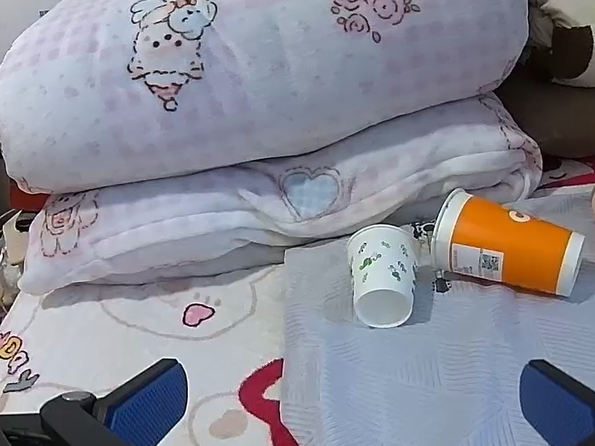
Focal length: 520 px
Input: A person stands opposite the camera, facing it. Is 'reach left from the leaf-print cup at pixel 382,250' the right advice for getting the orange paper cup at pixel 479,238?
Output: Yes
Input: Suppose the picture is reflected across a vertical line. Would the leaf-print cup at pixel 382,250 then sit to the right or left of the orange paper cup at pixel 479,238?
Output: Right
